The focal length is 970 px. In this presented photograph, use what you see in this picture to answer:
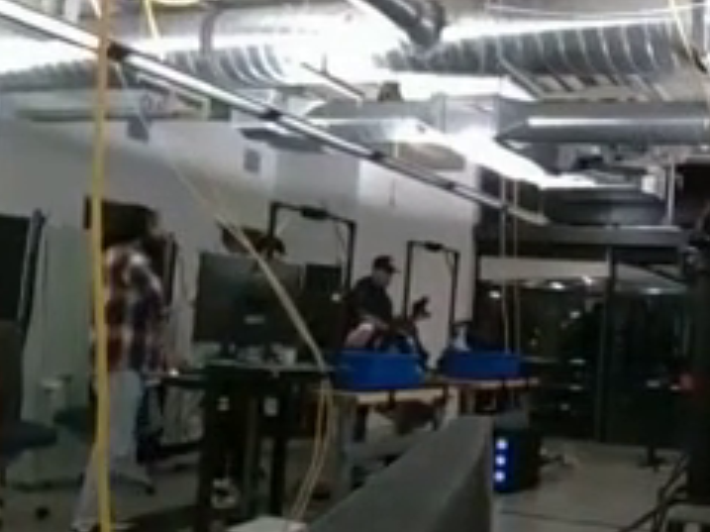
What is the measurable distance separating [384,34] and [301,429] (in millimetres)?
2056

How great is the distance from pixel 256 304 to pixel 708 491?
366.1cm

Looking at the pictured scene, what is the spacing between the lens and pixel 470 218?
19.990 ft

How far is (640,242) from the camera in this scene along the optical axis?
19.489 ft

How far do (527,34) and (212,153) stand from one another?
2.37 m

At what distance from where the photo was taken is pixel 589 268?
6.00 metres

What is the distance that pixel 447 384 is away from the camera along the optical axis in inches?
223.24

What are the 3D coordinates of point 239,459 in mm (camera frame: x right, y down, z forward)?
(-549, 966, 5000)

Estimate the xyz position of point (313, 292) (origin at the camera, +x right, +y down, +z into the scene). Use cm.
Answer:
(-19.9, 14.7, 538.6)

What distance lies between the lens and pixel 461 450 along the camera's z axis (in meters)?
0.09

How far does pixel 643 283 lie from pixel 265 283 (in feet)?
8.16

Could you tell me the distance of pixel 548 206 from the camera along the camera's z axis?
6.05m

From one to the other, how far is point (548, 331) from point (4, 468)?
311.5cm

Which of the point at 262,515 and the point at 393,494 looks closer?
the point at 393,494

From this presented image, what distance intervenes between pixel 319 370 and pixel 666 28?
2.35 meters

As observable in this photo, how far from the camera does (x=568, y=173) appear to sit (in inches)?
236.69

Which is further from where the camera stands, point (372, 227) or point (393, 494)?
point (372, 227)

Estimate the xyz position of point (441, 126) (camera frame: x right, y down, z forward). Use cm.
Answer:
(55.6, -87.3, 605.6)

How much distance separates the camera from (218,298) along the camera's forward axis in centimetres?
466.9

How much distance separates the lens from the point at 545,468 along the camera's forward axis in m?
6.00
